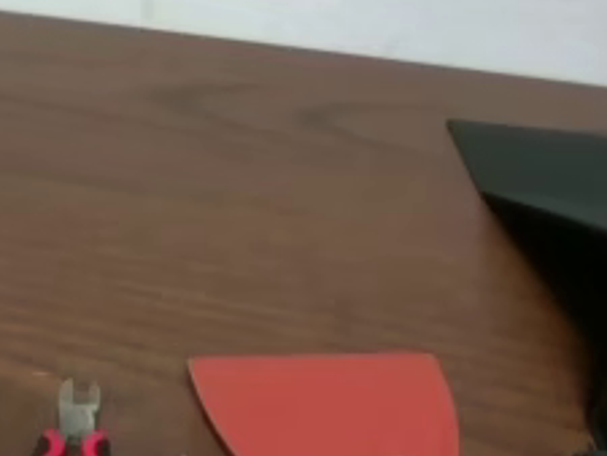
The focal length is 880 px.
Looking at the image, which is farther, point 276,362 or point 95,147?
point 95,147

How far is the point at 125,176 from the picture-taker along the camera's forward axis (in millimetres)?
451

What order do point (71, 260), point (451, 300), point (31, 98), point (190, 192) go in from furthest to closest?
point (31, 98) > point (190, 192) > point (451, 300) > point (71, 260)

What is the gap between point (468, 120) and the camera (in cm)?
56.8

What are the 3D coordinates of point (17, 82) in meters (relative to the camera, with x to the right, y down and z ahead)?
(-0.176, -0.090, 0.516)

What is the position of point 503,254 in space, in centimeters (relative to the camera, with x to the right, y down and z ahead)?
(9.3, 1.2, 45.1)

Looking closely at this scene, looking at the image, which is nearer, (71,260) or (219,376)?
(219,376)

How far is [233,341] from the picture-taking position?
0.364 m

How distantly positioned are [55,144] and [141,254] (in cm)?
10.6

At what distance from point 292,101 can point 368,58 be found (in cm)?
9.4

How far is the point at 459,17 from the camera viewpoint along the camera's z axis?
60.6cm

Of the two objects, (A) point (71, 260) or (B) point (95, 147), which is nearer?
(A) point (71, 260)

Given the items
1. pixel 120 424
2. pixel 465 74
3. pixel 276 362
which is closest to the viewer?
pixel 120 424

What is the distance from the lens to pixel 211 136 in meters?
0.498

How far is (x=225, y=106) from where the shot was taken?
1.745ft

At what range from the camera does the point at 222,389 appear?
12.76 inches

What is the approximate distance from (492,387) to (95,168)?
21.9 centimetres

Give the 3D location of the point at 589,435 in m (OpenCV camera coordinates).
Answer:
(0.105, 0.078, 0.362)

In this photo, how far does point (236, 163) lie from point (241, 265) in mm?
91

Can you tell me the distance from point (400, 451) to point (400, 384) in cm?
3.4

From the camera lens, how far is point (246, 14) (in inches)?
23.70

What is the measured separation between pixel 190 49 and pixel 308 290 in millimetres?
254

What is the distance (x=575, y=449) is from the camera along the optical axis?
355 millimetres
